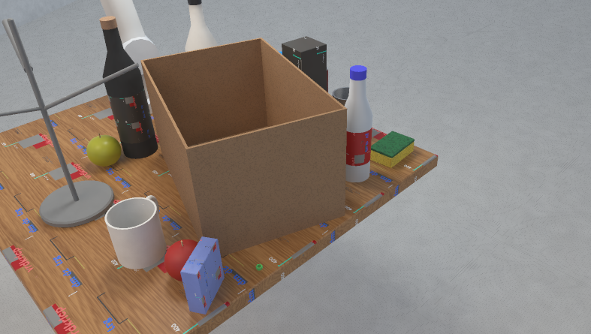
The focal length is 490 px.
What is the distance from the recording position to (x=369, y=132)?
0.934m

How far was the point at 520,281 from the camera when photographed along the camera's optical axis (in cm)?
166.3

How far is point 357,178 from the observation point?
980 mm

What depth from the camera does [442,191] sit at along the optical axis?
209.6 cm

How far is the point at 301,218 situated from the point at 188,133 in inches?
15.39

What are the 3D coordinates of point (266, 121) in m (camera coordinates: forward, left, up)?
(1.180, 0.068, 0.108)

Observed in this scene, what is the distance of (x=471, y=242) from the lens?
182.8 centimetres

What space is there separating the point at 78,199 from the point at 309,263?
3.252 ft

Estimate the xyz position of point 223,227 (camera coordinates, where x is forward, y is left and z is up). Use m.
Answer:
(0.796, 0.117, -0.097)

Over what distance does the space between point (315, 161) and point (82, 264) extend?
42.6 centimetres

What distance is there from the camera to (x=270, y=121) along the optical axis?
3.784ft

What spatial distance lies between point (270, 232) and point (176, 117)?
1.268 ft

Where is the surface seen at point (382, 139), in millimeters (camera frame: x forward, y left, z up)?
(1057, -188, 58)

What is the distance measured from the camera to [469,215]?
6.416ft

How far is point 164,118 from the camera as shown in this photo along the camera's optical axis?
851mm

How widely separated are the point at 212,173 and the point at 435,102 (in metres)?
2.267

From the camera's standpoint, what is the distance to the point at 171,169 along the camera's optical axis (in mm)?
988

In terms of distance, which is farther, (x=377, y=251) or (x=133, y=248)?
(x=377, y=251)

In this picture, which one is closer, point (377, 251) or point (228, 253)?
point (228, 253)

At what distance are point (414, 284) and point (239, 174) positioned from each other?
111.0 cm
